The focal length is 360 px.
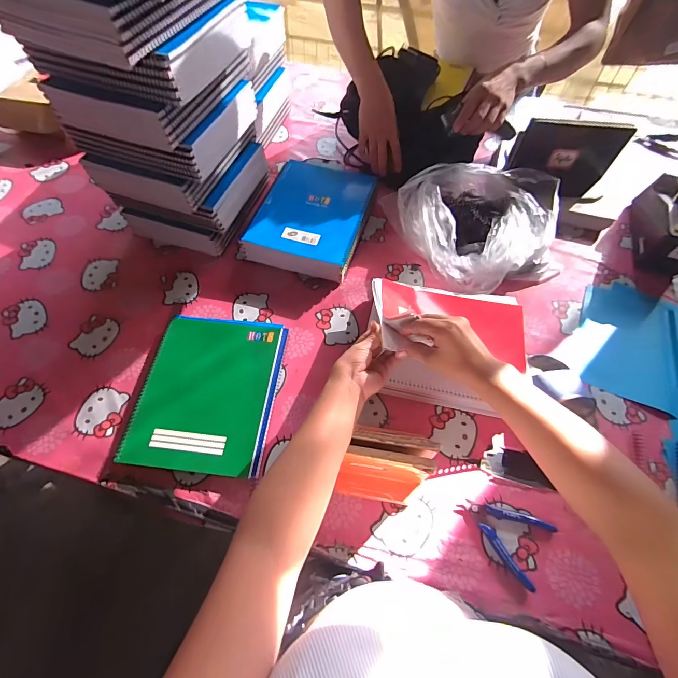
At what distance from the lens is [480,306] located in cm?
63.3

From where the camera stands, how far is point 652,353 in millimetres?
629

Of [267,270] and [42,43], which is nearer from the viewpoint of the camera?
[42,43]

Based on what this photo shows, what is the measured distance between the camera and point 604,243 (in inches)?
29.88

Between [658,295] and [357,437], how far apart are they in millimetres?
690

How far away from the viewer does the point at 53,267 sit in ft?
2.371

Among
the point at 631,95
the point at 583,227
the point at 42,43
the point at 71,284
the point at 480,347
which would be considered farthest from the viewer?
the point at 631,95

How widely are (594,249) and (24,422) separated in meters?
1.092

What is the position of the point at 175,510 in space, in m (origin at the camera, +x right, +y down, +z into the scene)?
(-0.233, 0.244, 0.509)

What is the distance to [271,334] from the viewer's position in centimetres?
62.7

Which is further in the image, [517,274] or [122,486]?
[517,274]

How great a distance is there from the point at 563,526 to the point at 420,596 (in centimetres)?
26.0

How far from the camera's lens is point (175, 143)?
1.742 feet

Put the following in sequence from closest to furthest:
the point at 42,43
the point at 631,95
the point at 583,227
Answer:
the point at 42,43, the point at 583,227, the point at 631,95

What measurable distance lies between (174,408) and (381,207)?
57.0cm

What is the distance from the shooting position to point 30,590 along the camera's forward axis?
1202 mm

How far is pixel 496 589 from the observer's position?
461 millimetres

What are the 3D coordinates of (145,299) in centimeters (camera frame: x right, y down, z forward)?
(-36.7, -7.4, 68.1)

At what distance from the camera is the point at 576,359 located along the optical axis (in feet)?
2.008

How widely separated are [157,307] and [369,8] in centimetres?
152.4

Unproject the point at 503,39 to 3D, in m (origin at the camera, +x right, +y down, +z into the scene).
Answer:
(0.398, -0.726, 0.865)

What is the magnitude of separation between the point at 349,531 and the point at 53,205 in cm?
92.8
